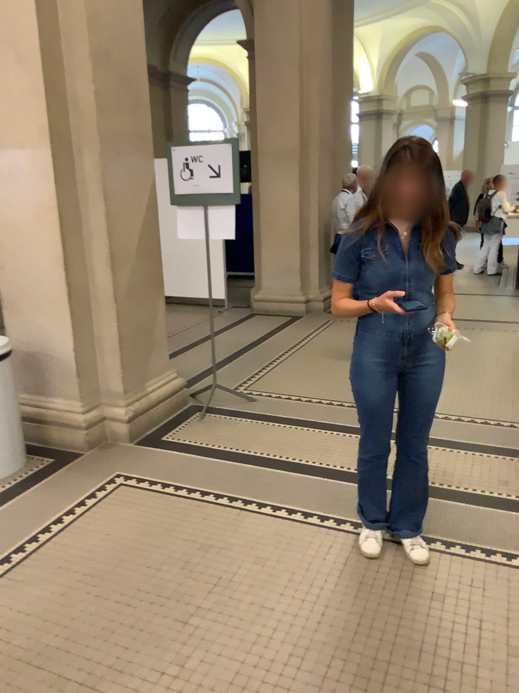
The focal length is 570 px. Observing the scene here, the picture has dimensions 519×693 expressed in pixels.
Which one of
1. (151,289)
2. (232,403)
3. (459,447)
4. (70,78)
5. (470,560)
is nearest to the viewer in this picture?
(470,560)

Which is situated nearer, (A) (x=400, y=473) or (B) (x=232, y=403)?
(A) (x=400, y=473)

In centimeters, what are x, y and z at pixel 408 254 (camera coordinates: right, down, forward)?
(54, -33, 211)

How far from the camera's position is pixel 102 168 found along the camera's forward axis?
10.7ft

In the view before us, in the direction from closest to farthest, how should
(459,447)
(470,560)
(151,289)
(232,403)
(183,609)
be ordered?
(183,609) → (470,560) → (459,447) → (151,289) → (232,403)

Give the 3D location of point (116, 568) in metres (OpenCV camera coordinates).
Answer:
(-0.59, 0.92, 2.35)

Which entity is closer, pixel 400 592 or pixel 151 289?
pixel 400 592

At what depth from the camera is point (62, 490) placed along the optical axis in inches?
118

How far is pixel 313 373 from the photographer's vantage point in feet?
15.4

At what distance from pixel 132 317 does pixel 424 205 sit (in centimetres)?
219

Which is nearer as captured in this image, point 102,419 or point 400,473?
point 400,473

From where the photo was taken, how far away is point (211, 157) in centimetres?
378

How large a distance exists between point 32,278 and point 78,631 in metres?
2.10

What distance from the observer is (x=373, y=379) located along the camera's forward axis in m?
2.20

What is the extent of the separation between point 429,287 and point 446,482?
127 cm

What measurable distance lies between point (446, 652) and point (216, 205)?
2913 mm

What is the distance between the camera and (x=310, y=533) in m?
2.56

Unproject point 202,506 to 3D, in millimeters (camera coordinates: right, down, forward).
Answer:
(-284, 794, 2818)

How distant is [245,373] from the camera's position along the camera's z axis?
4734 mm

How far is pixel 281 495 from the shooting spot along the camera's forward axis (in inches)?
114

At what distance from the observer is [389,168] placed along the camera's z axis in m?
1.97

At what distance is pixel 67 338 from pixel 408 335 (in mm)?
2109

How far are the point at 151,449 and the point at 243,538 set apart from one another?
110 cm
